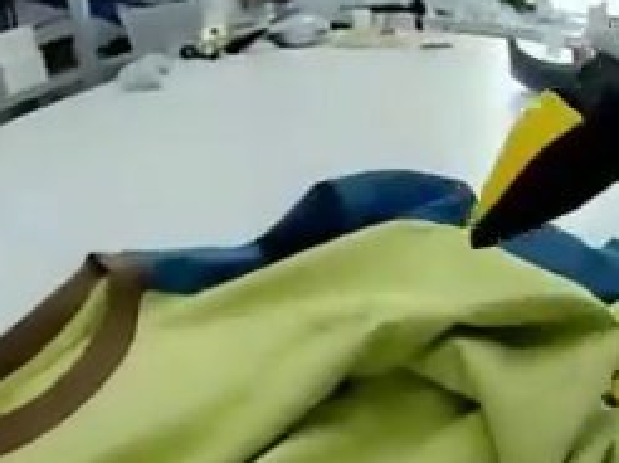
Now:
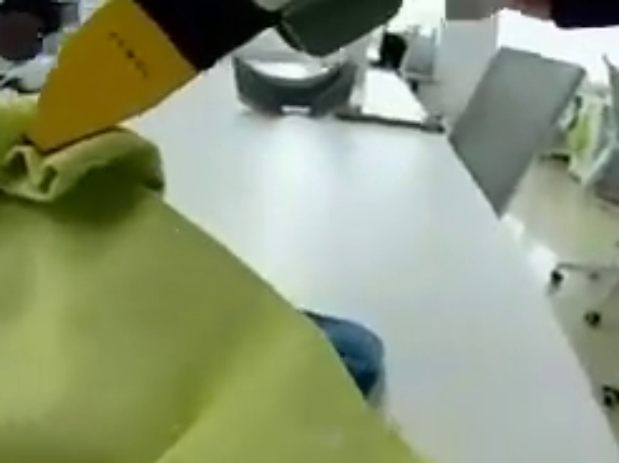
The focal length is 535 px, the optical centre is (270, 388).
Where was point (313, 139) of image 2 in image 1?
hidden
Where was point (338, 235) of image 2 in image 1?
out of view
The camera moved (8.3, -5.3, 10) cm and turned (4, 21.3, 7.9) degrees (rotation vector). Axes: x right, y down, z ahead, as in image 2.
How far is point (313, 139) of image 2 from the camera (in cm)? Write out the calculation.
In image 1: hidden, so can't triangulate
Depth: about 53.4 cm
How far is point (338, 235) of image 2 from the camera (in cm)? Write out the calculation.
In image 1: out of view, so can't triangulate
Depth: about 31.5 cm
